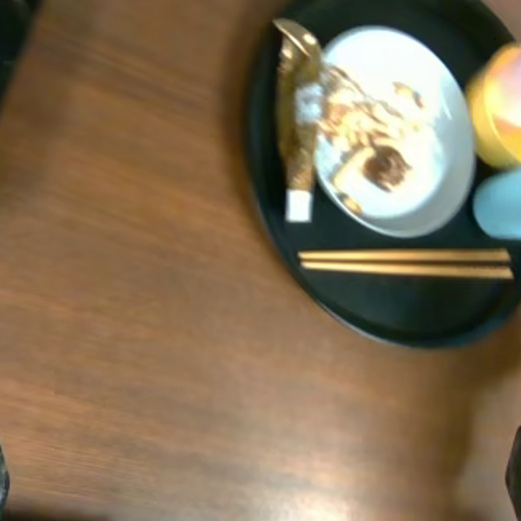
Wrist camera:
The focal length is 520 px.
Seen from the wrist camera, the plate at (411, 311) is offset from the fingertips by 13.9 cm to the right.
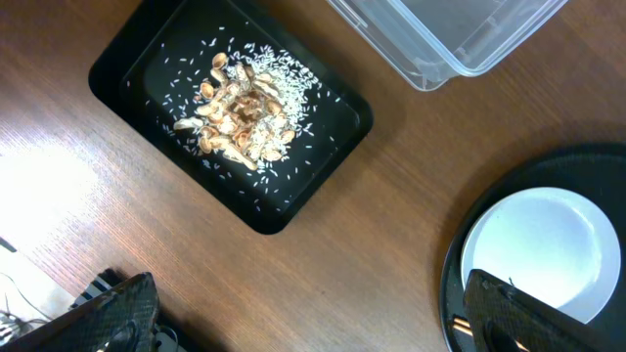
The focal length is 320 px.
Seen from the wrist camera, the round tray at (583, 169) is offset from the fingertips by 32.3 cm to the right.
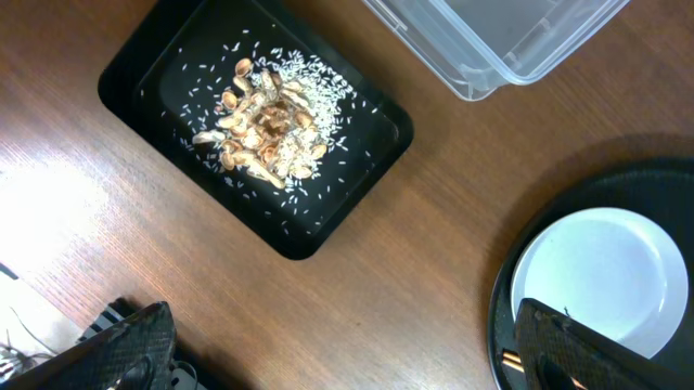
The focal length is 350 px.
Seen from the wrist camera, the plate at (601, 269) is offset from the fingertips by 27.9 cm to the right.
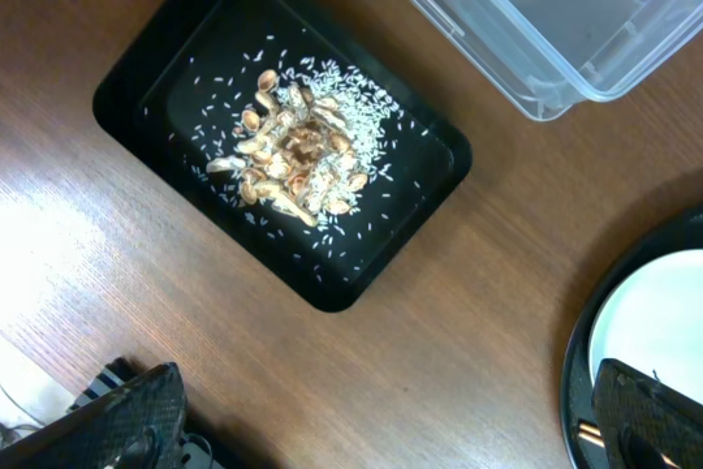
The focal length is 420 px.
Seen from the wrist camera, the plate at (697, 321) is offset from the fingertips by 27.9 cm to the right.
